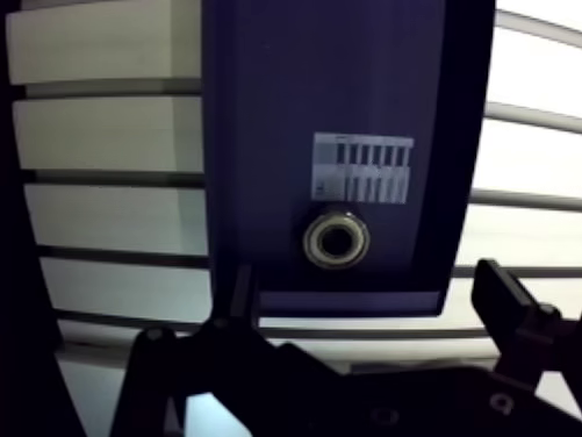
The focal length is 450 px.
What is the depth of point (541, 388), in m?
0.304
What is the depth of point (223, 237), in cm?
22.6
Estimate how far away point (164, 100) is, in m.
0.211
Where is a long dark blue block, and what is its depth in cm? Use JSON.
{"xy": [335, 92], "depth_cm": 20.4}
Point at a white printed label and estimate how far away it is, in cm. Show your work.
Pixel: (364, 164)
Opposite edges: (313, 166), (410, 172)
Apparent span = sqrt((410 - 313)^2 + (172 - 166)^2) = 97 px
Real span: about 5.0 cm
Distance = focal length * real span / apparent span = 450 * 5.0 / 97 = 23.2 cm
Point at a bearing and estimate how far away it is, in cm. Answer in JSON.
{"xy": [337, 236], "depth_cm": 23.2}
